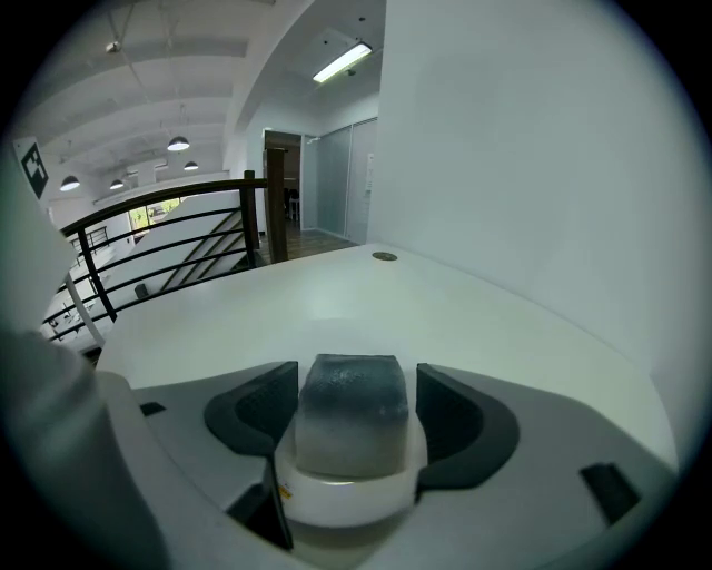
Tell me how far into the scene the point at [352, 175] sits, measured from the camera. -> 380.3cm.
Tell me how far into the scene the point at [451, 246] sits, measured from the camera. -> 37.4cm.
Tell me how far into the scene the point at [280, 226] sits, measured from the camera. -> 160.1cm.
